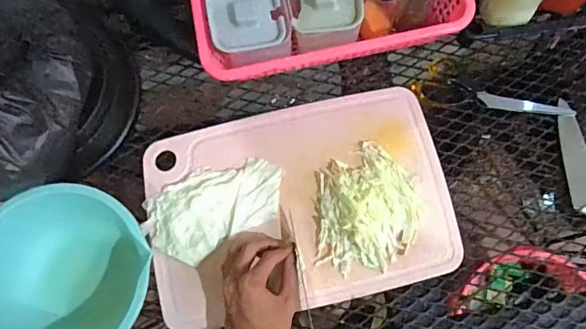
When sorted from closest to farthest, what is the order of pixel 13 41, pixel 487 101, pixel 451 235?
1. pixel 13 41
2. pixel 451 235
3. pixel 487 101

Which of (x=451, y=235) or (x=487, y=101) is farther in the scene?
(x=487, y=101)

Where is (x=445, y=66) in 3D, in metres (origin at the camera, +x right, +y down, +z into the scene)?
(0.195, -0.126, 0.564)

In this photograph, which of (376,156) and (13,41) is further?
(376,156)

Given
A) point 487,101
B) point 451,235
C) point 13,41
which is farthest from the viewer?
point 487,101

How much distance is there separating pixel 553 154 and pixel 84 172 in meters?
0.572

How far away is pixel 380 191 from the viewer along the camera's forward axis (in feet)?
1.675

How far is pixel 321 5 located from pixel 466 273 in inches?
13.70

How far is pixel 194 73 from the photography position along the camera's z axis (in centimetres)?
59.2

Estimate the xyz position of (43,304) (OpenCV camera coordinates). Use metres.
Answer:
(-0.279, 0.156, 0.503)

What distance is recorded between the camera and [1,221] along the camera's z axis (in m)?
0.469

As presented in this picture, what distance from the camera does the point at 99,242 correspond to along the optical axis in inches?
20.83

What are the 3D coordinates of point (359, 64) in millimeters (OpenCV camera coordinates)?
(87, -131, 580)

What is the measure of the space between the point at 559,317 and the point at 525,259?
0.070 meters

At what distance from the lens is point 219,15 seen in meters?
0.500

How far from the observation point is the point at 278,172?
0.542 m

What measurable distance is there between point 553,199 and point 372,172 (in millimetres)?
220

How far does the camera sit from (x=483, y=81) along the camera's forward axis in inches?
22.09

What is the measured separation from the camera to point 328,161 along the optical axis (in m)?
0.539

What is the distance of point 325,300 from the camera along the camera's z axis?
1.636 feet

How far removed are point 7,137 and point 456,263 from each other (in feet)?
1.597

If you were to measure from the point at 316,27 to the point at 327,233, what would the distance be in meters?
0.235
